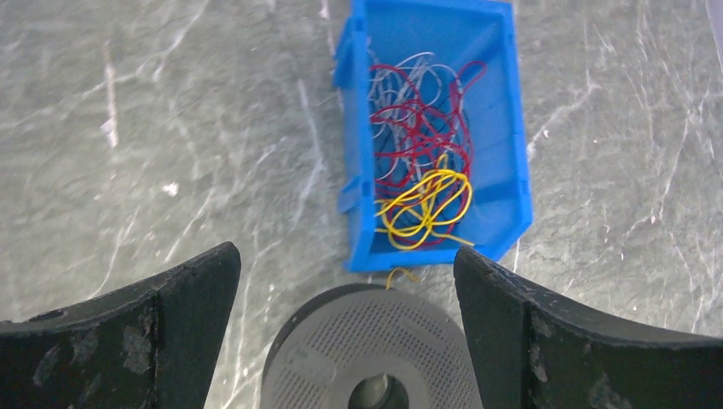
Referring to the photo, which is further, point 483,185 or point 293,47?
point 293,47

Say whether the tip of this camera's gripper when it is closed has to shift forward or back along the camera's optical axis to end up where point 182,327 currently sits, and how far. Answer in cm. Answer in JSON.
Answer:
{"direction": "back", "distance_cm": 4.8}

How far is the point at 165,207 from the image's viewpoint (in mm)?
351

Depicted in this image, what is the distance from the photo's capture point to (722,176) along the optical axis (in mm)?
530

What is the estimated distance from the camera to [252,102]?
1.251ft

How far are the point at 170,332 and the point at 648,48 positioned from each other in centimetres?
68.3

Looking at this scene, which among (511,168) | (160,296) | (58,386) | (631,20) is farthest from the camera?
(631,20)

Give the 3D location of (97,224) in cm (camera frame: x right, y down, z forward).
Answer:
(-24.2, 1.6, 33.5)

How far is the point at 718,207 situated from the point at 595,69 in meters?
0.270

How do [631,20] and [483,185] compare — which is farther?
[631,20]

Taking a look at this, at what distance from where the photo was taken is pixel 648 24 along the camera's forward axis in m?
0.529

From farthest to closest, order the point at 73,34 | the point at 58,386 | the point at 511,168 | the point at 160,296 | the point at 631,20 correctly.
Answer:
1. the point at 631,20
2. the point at 73,34
3. the point at 511,168
4. the point at 160,296
5. the point at 58,386

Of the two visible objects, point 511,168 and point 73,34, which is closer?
point 511,168

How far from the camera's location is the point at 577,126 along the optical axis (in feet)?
1.567

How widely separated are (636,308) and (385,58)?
444 mm

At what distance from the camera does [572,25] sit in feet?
1.623

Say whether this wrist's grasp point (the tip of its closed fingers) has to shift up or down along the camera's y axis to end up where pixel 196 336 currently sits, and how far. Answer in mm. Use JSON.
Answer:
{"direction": "down", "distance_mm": 21}

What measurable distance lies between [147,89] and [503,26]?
1.130ft

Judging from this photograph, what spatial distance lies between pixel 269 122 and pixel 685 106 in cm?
58.7

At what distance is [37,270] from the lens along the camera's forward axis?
12.62 inches

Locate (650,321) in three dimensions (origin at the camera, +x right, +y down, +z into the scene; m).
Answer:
(0.376, 0.149, 0.471)

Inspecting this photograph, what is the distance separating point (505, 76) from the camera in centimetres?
33.1

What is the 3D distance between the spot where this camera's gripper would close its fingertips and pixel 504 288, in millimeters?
69

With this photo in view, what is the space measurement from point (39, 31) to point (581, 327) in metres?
0.476

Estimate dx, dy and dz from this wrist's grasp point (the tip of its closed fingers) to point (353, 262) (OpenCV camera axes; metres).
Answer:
(0.000, 0.031, 0.171)

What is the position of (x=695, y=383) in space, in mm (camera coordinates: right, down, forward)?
(42, 22, 46)

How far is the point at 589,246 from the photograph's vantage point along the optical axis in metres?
0.461
